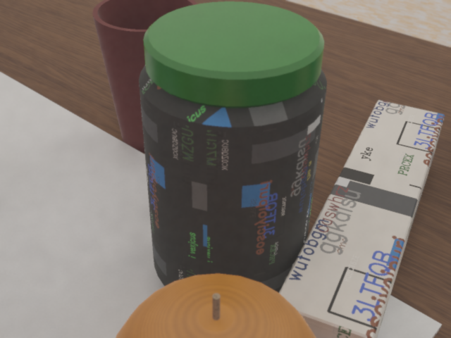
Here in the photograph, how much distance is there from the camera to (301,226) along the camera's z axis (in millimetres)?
272

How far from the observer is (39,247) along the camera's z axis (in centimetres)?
32.3

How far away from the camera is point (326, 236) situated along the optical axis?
28.1cm

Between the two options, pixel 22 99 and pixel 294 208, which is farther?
pixel 22 99

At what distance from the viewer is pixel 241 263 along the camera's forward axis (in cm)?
26.2

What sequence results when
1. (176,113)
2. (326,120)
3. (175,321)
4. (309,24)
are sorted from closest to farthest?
(175,321), (176,113), (309,24), (326,120)

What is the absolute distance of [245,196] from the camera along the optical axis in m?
0.240

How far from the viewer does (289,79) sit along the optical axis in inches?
8.59

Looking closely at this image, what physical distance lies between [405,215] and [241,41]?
12.7 cm

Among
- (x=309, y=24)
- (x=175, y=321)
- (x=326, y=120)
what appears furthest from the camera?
(x=326, y=120)

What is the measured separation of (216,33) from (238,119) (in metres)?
0.041

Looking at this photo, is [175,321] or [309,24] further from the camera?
[309,24]

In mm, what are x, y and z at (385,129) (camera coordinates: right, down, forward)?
(96, -24, 359)

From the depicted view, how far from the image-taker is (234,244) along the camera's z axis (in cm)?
25.5

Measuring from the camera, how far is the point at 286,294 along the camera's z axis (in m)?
0.252

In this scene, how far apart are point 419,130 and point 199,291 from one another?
209 millimetres

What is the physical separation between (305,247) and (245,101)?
90 millimetres

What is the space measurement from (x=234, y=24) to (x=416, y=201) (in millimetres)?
135

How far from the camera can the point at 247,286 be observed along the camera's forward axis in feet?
0.691

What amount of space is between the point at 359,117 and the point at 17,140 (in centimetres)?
24.5

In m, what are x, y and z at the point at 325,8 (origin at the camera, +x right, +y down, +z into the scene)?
(0.513, -0.829, 3.057)

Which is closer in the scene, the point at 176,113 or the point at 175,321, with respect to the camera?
the point at 175,321

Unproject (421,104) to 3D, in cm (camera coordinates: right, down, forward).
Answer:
(15.1, -5.0, 45.9)
